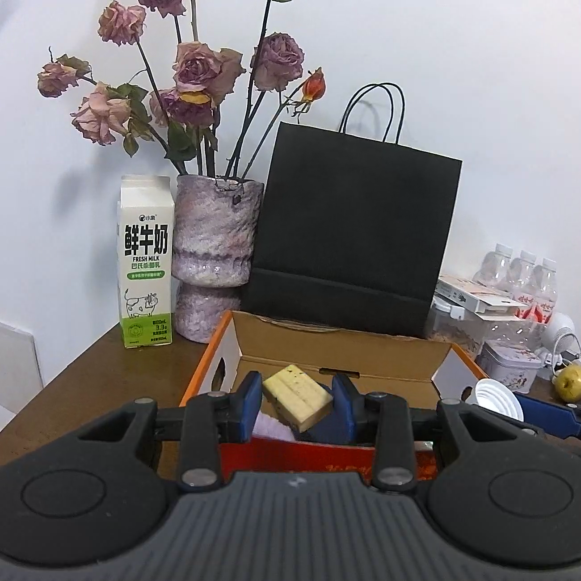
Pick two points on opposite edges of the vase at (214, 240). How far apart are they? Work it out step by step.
Real span ≈ 14.3 cm
Opposite edges: (210, 287), (221, 178)
Span in the image = √((221 - 210)² + (287 - 178)²) = 110 px
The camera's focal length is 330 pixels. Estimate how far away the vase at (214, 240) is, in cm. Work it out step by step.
Distance = focal length · real span / span in the image = 330 · 14.3 / 110 = 42.9 cm
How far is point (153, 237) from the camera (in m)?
0.392
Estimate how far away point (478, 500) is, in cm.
4.7
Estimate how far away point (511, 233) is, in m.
0.519
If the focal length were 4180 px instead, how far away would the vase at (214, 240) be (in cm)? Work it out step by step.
Distance = focal length · real span / span in the image = 4180 · 14.3 / 110 = 543.4 cm
